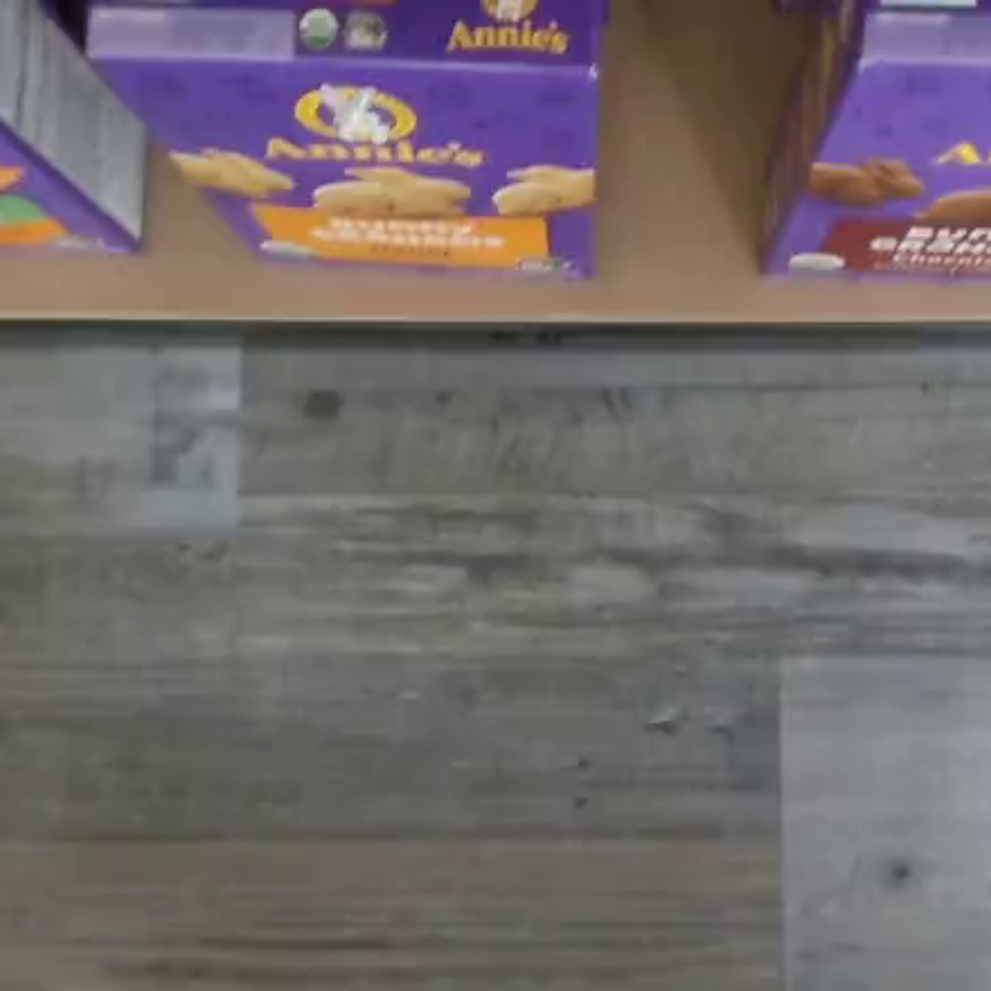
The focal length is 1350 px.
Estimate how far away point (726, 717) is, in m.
0.610
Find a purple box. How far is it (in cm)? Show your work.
Position in the image: (406, 134)
Edge pixels: (161, 138), (595, 138)
Size in pixels = 595 - 161 = 434 px
Physical size ≈ 13.3 cm
Distance from the camera = focal length · physical size / size in pixels = 1350 · 13.3 / 434 = 41.4 cm
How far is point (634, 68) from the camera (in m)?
0.560
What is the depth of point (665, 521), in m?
0.618
